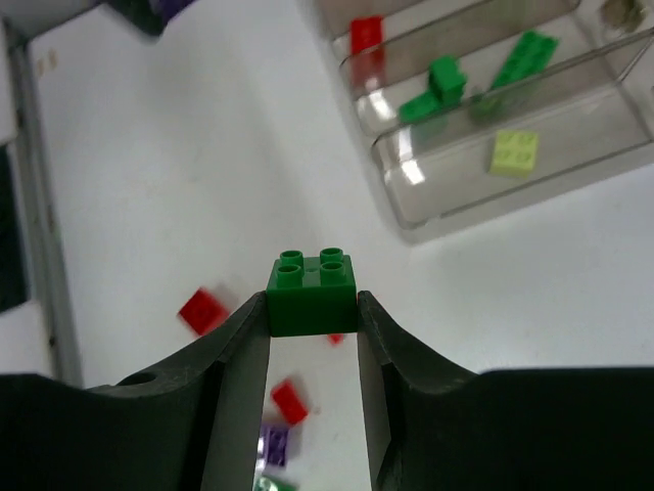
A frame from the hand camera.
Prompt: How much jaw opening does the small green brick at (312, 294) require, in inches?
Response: 1.2 inches.

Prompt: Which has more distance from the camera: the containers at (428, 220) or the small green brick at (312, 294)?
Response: The containers.

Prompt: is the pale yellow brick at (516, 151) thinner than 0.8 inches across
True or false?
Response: False.

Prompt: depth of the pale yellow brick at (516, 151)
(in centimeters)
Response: 32.7 centimeters.

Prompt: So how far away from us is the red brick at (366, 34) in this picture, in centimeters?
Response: 38.1 centimeters.

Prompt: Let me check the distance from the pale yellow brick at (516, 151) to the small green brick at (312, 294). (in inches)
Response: 10.3 inches.

